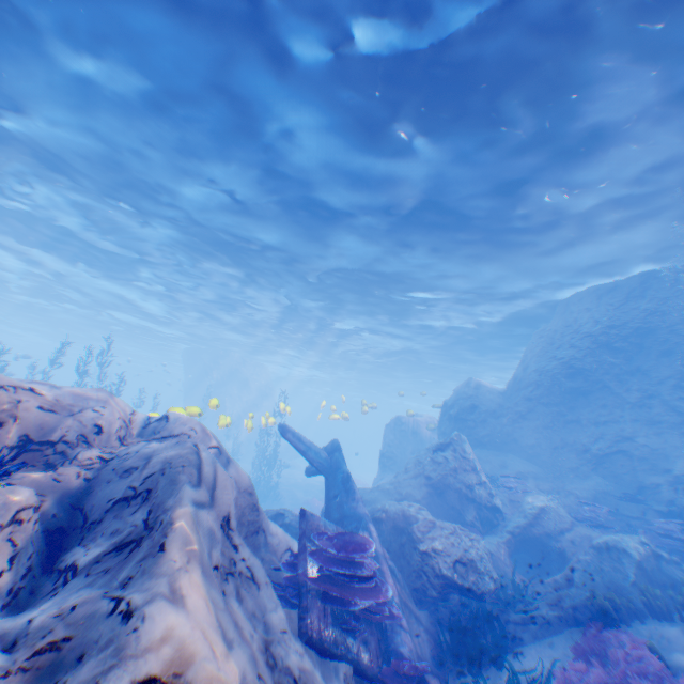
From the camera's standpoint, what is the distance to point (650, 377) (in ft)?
45.8

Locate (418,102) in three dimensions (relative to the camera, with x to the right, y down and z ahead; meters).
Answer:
(1.97, -6.20, 8.84)

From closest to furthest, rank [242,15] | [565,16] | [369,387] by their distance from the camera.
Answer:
[565,16], [242,15], [369,387]

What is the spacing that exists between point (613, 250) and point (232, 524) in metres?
16.0

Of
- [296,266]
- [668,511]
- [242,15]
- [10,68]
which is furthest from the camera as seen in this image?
[296,266]

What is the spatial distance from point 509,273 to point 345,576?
14.5m

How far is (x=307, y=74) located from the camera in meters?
8.58

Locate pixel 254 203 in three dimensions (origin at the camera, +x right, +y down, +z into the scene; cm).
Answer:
(-352, -559, 1381)

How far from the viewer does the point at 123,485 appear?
4855 mm

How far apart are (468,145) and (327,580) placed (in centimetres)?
1129

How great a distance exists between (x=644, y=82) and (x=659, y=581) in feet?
40.3

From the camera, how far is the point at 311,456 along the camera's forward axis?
40.0 feet

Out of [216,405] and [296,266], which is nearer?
[216,405]

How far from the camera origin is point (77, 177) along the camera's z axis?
13.9 meters

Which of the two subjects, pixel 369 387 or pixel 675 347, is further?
pixel 369 387

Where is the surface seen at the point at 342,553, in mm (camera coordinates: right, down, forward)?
(10, 3780, 6125)

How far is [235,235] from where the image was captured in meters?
16.4

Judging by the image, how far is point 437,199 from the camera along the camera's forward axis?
12.1m

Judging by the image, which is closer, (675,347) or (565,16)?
(565,16)

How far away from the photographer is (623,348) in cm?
1441

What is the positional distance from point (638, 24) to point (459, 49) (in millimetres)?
3347

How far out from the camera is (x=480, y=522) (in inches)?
469

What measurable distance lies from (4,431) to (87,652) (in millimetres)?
3468
